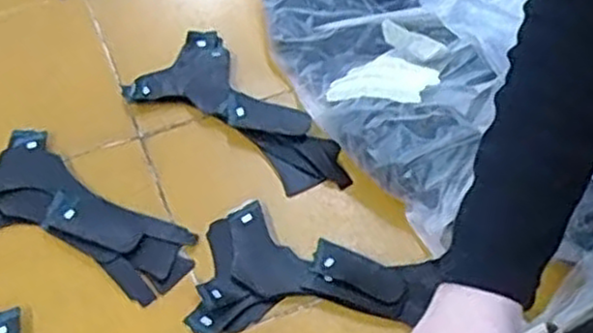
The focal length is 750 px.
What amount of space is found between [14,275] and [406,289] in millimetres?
293

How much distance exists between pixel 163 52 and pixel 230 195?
0.545 feet

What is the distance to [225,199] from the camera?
60.0cm

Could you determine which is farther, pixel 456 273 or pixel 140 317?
pixel 140 317

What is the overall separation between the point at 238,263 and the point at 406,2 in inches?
11.14

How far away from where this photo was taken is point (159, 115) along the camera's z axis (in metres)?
0.647

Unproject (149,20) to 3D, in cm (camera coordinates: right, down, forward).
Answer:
(-14.0, -13.8, 71.0)

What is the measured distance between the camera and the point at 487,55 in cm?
56.2

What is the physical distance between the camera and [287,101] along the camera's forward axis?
669 millimetres

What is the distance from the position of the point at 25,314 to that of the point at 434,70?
0.363 m

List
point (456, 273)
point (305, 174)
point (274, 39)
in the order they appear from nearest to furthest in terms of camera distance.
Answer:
point (456, 273), point (305, 174), point (274, 39)

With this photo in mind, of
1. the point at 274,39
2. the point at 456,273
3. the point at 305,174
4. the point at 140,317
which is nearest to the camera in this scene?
the point at 456,273

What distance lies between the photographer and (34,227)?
576 mm

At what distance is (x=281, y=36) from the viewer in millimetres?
675

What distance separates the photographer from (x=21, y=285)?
552 millimetres

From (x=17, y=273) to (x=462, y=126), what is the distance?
352 mm

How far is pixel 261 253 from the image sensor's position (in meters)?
0.569

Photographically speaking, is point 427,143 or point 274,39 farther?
point 274,39

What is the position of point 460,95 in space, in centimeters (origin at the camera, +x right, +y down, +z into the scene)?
(12.0, -5.2, 55.1)

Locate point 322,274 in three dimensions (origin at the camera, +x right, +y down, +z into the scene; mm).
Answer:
(19, 80, 557)

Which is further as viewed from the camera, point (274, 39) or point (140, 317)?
point (274, 39)

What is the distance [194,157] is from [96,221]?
99 millimetres

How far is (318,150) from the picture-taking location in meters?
0.624
